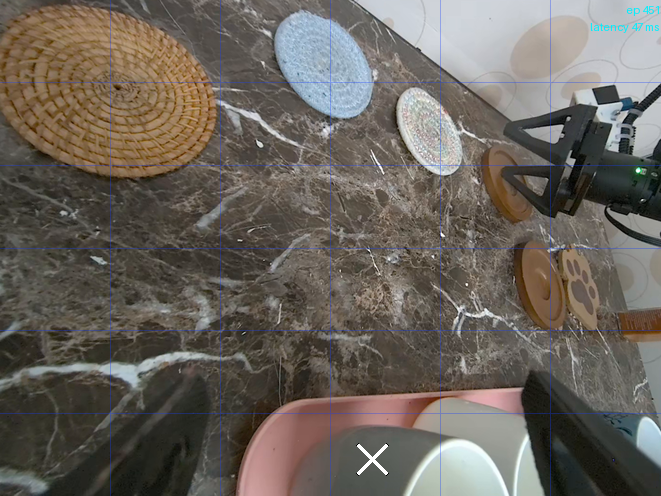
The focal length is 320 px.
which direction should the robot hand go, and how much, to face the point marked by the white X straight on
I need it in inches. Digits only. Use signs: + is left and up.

0, -3

